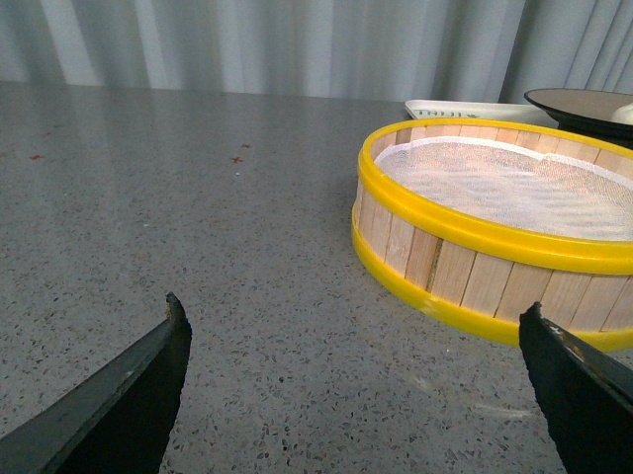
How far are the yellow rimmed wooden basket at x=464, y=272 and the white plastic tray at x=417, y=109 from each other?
0.509 m.
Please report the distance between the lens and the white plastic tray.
0.646 m.
